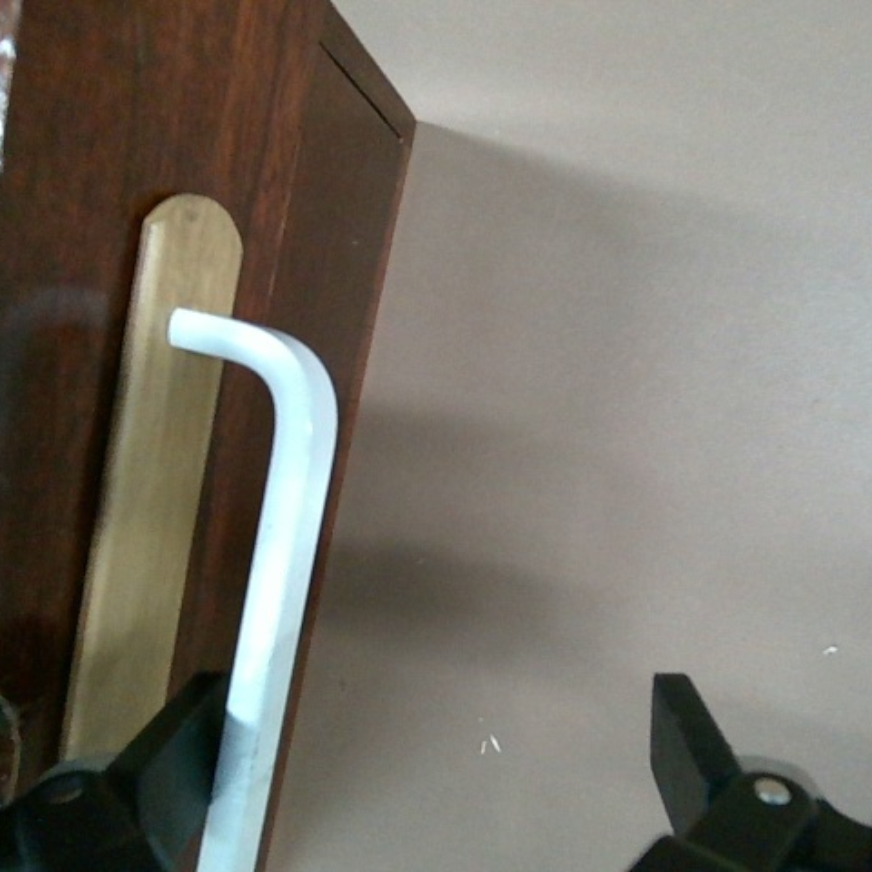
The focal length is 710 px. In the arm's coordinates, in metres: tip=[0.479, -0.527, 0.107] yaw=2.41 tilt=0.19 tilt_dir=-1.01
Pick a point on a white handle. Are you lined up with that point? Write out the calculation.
White handle: pixel (275, 580)
Going straight down, the gripper lands at: (517, 589)
Gap right in the image ≈ -0.023 m
Gap up in the image ≈ 0.039 m
Image right, in the arm's axes = (cos(yaw), sin(yaw)) = (cos(2.41), sin(2.41)) = (-0.744, 0.668)
Image up, in the arm's axes = (-sin(yaw), cos(yaw)) = (-0.668, -0.744)
Move = gap right × image right + gap up × image up = -0.023 × (-0.744, 0.668) + 0.039 × (-0.668, -0.744) = (-0.009, -0.044) m
New position = tip + move = (0.479, -0.527) + (-0.009, -0.044) = (0.470, -0.571) m
Distance to move = √((-0.009)² + (-0.044)²) = 0.045 m
Lined up (within 0.02 m)? 0.045 ≥ 0.02, so no
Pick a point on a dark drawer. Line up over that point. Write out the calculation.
Dark drawer: pixel (128, 527)
Going straight down, the gripper lands at: (517, 589)
Gap right in the image ≈ -0.058 m
Gap up in the image ≈ 0.047 m
Image right, in the arm's axes = (cos(yaw), sin(yaw)) = (cos(2.41), sin(2.41)) = (-0.744, 0.668)
Image up, in the arm's axes = (-sin(yaw), cos(yaw)) = (-0.668, -0.744)
Move = gap right × image right + gap up × image up = -0.058 × (-0.744, 0.668) + 0.047 × (-0.668, -0.744) = (0.012, -0.074) m
New position = tip + move = (0.479, -0.527) + (0.012, -0.074) = (0.491, -0.601) m
Distance to move = √(0.012² + (-0.074)²) = 0.075 m
Already lined up (within 0.02 m)? 0.075 ≥ 0.02, so no
